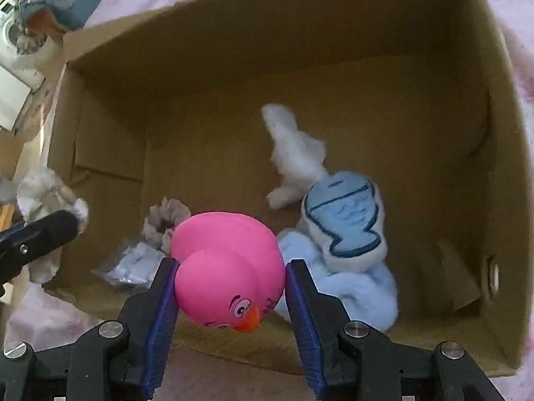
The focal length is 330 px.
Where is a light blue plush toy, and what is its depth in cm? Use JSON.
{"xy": [343, 227], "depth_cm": 15.0}
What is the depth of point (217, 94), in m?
0.274
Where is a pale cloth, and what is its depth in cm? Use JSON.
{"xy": [46, 192], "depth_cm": 16.2}
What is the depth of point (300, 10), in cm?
16.8
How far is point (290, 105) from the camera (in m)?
0.239
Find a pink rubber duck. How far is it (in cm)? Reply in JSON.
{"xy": [227, 270], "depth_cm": 9.8}
